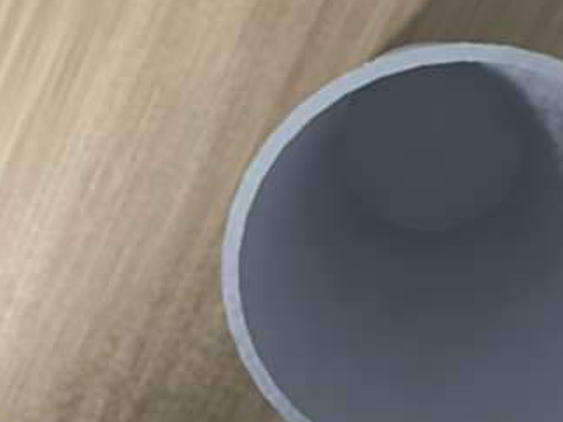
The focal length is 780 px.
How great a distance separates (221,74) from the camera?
0.236 m

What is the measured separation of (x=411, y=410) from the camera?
170mm

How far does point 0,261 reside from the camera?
0.873 feet

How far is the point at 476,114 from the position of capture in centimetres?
22.6

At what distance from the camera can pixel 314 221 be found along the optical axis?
0.201 metres

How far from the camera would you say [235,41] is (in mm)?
232

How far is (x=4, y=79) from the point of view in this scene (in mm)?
245

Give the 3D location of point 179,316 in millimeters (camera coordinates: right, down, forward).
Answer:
(-32, 34, 265)

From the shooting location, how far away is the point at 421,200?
0.237 metres

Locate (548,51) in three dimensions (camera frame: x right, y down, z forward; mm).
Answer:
(79, -47, 221)
